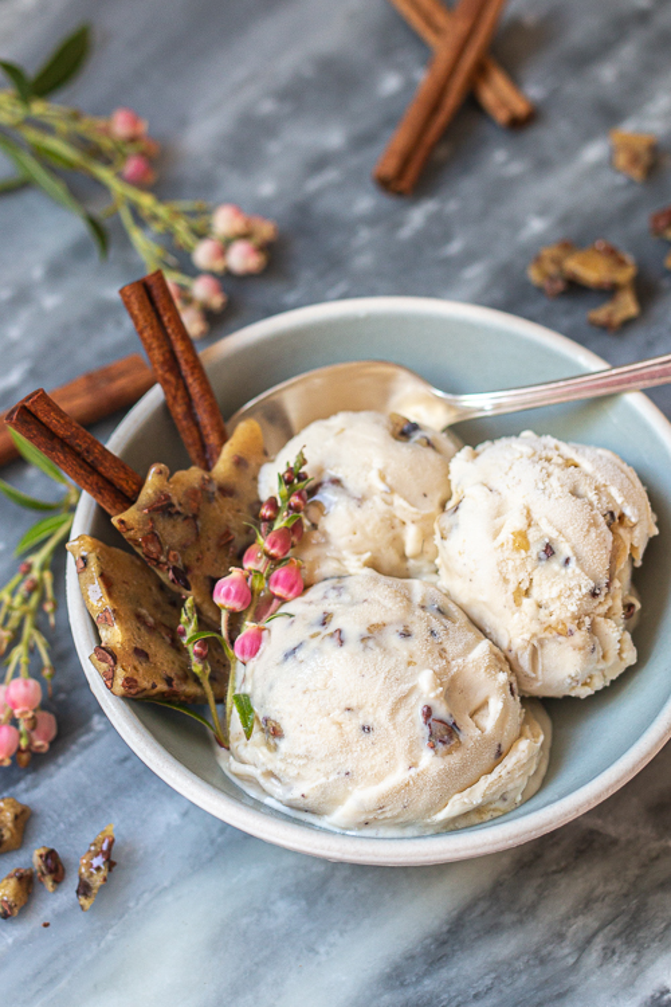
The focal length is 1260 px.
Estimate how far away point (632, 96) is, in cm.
37.2
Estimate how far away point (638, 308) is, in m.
0.337
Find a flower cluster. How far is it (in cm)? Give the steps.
Position in the image: (252, 594)
Opposite edges: (210, 725), (303, 457)
Apparent size = sqrt((303 - 210)^2 + (725 - 457)^2) = 284 px
True size ≈ 5.8 cm
Distance from the camera = focal length * true size / apparent size = 1260 * 5.8 / 284 = 25.7 cm
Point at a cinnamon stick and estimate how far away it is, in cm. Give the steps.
Position in the image: (176, 368)
Opposite edges: (141, 279), (214, 465)
Apparent size = sqrt((214 - 141)^2 + (465 - 279)^2) = 200 px
True size ≈ 4.5 cm
Distance from the camera = focal length * true size / apparent size = 1260 * 4.5 / 200 = 28.4 cm
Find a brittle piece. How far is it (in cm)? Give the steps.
Position in the image: (199, 517)
Opposite edges: (164, 579), (255, 423)
Apparent size = sqrt((255 - 164)^2 + (579 - 423)^2) = 181 px
True size ≈ 3.9 cm
Distance from the camera = focal length * true size / apparent size = 1260 * 3.9 / 181 = 27.1 cm
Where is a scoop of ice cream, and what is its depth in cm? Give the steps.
Position in the image: (384, 713)
Opposite edges: (236, 670), (545, 756)
Apparent size = sqrt((545 - 236)^2 + (756 - 670)^2) = 321 px
True size ≈ 6.3 cm
Distance from the camera = focal length * true size / apparent size = 1260 * 6.3 / 321 = 24.7 cm
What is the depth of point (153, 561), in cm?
26.1
